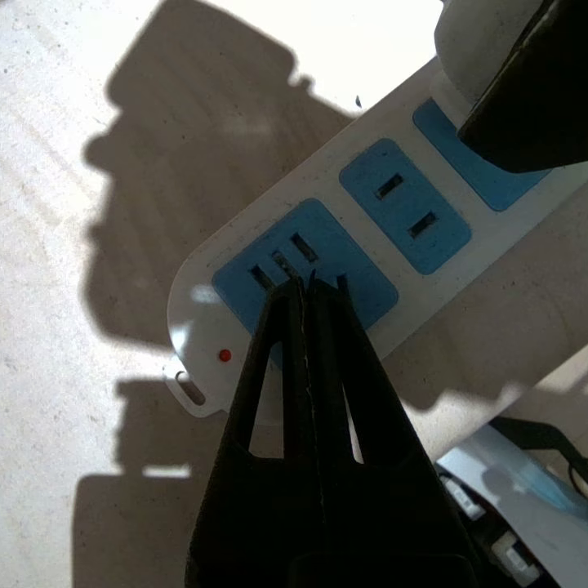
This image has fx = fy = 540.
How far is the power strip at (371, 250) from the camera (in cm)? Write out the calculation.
Actual size ≈ 5.3 cm
Endpoints: (301, 164), (427, 320)
Size in the image = √((427 − 301)² + (320 − 164)²) = 201 px
Depth = focal length × actual size / size in the image = 540 × 5.3 / 201 = 14.2 cm
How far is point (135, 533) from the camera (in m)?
0.164
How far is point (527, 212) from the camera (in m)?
0.147
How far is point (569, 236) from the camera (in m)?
0.160
